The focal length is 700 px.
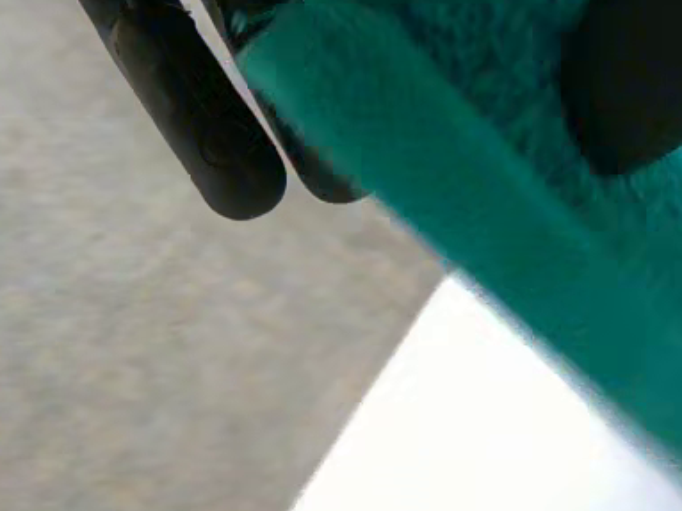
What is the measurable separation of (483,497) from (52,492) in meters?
0.38

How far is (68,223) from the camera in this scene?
25.12 inches

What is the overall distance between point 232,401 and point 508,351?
0.914ft

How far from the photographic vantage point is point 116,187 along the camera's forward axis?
0.65 meters

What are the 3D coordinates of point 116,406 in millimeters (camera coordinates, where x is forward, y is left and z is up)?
(666, 200, -136)

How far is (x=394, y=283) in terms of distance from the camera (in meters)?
0.78

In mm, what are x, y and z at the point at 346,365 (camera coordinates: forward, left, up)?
(759, -8, -117)

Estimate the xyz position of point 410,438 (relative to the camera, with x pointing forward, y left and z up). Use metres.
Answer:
(0.632, -0.063, -0.163)

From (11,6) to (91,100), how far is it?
97 millimetres

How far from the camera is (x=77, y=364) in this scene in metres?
0.65

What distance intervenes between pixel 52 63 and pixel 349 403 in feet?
1.44

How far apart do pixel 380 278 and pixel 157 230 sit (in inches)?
9.49

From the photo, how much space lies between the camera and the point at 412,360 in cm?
71.9

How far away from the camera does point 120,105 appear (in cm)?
64.8

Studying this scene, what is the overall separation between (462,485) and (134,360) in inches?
12.53

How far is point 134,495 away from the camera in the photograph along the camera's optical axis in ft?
2.23

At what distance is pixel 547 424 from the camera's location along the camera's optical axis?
0.51m

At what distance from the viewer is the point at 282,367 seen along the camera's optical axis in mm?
729
